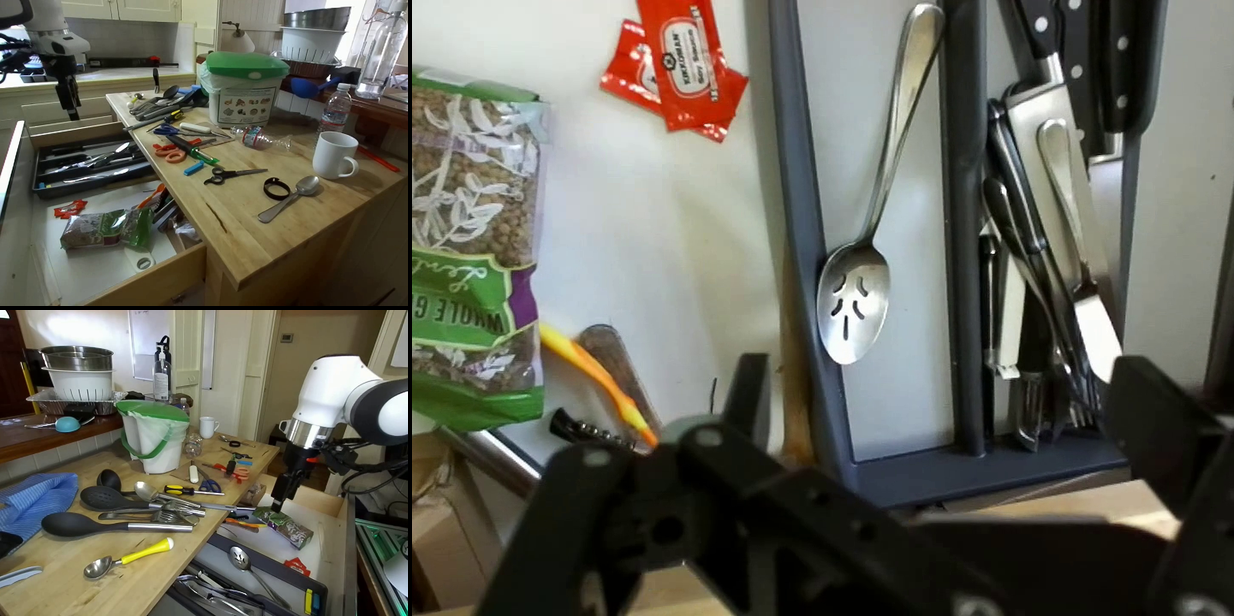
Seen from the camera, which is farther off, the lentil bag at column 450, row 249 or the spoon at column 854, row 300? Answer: the spoon
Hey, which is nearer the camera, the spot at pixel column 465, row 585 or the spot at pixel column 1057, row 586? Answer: the spot at pixel column 1057, row 586
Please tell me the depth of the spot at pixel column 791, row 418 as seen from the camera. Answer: 46.6 centimeters
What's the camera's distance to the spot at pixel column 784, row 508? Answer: 8.8 centimeters
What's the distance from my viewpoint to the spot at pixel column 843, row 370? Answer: 45.8 centimeters
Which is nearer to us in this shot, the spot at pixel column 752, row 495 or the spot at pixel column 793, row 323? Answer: the spot at pixel column 752, row 495
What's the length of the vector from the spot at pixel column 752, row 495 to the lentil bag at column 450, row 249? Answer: 32.1 centimeters
